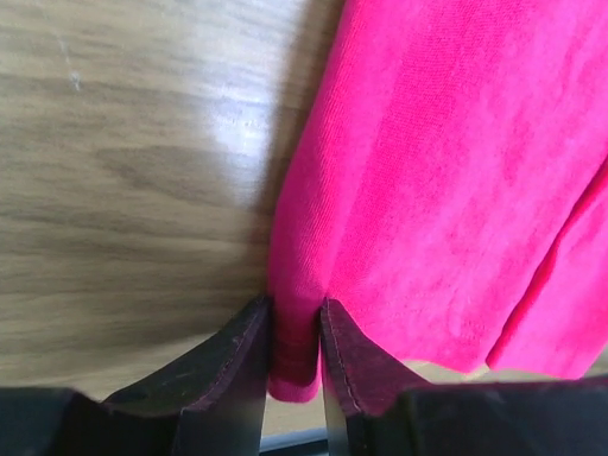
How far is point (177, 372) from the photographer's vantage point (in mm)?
88

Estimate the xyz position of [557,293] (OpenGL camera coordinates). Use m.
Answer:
(0.119, -0.031, -0.214)

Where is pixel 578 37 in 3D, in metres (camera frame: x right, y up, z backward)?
(0.088, 0.061, -0.150)

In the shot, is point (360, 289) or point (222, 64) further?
point (360, 289)

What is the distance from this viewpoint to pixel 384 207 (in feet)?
0.471

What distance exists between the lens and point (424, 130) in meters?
0.138

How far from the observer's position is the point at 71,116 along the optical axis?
3.91 inches

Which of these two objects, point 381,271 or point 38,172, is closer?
point 38,172

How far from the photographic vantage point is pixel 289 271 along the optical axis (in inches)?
5.23

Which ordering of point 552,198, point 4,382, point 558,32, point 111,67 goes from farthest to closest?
point 552,198 → point 558,32 → point 4,382 → point 111,67

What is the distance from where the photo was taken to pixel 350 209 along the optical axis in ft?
0.446

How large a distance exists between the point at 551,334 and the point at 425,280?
0.106 m

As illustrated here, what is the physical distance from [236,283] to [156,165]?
45 millimetres

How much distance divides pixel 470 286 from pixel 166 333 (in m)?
0.118

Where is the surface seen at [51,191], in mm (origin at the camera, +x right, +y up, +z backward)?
(-56, 8, -105)

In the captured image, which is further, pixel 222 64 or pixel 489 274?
pixel 489 274

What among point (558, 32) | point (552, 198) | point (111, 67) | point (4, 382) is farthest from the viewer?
point (552, 198)

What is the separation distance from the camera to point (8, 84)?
0.301 ft

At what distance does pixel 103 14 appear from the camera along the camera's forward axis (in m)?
0.093

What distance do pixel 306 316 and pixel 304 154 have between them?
0.048 meters

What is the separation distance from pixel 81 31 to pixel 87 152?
0.081 ft

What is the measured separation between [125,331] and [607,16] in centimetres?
18.0

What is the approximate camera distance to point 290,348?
14.0 centimetres
